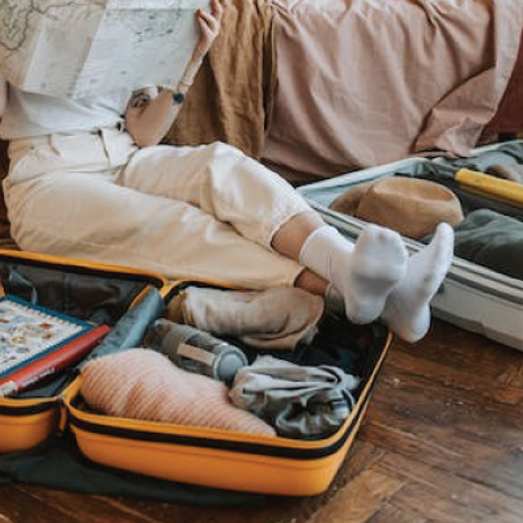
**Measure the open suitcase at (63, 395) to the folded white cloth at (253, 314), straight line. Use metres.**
0.41 m

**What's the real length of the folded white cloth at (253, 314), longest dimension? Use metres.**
0.26 m

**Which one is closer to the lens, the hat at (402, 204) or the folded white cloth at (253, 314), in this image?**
the folded white cloth

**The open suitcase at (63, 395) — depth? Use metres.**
2.25 m

